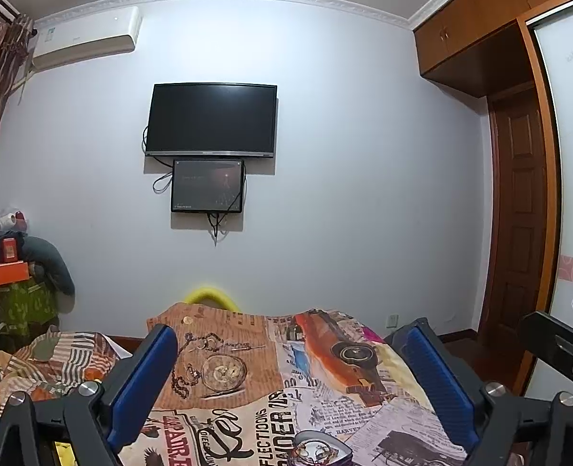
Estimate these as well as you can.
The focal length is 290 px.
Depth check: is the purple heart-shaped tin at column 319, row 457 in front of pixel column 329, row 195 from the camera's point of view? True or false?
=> True.
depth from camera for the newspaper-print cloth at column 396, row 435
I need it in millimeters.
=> 401 millimeters.
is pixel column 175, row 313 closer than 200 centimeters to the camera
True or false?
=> True.
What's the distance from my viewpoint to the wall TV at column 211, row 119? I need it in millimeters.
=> The wall TV at column 211, row 119 sits about 1492 millimeters away.
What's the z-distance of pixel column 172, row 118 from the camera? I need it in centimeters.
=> Approximately 144.8 centimeters.
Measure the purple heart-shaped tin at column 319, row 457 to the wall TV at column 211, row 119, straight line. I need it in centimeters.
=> My estimate is 156.4 centimeters.
